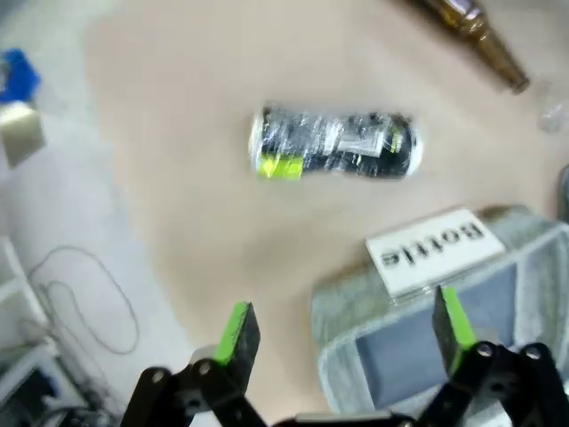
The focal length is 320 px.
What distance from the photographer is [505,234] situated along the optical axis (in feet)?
0.767

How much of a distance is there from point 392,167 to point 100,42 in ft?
0.868

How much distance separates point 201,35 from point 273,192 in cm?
14.1

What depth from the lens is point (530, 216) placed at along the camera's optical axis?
0.242 metres

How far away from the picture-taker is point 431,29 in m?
0.215

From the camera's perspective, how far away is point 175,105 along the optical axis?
0.236m

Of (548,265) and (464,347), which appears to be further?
(548,265)

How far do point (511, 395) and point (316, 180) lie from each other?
0.207m

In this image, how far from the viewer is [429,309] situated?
30.0 centimetres

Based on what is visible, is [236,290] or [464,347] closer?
[464,347]

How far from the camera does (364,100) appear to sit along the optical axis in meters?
0.236

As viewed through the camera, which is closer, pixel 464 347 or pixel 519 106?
pixel 464 347

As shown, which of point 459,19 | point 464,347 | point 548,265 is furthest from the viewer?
point 548,265

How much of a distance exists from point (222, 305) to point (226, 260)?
0.046m

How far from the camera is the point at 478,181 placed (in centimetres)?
25.5

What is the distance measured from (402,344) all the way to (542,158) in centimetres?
24.7

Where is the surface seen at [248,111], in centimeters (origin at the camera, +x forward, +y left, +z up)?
(23.9, 2.8, 8.2)

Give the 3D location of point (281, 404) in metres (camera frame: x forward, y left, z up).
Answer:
(0.326, 0.003, -0.212)

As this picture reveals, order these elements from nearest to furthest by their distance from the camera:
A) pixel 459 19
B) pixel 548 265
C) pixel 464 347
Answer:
pixel 464 347, pixel 459 19, pixel 548 265

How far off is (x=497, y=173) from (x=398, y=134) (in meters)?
0.117

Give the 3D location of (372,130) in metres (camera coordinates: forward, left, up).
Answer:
(0.227, -0.065, 0.065)

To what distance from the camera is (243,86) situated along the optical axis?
23.3 centimetres

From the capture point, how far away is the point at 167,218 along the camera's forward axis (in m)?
0.261
